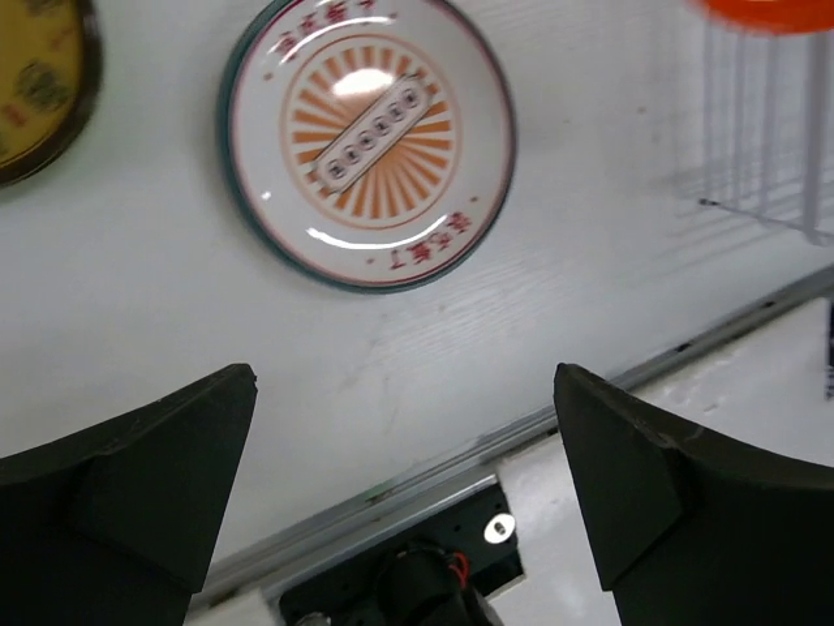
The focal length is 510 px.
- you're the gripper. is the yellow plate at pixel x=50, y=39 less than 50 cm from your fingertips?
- Yes.
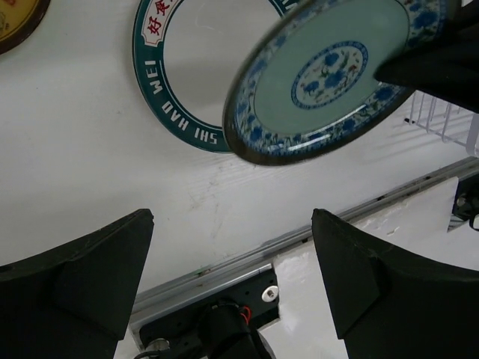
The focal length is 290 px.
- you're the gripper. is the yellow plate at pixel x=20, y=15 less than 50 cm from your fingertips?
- Yes.
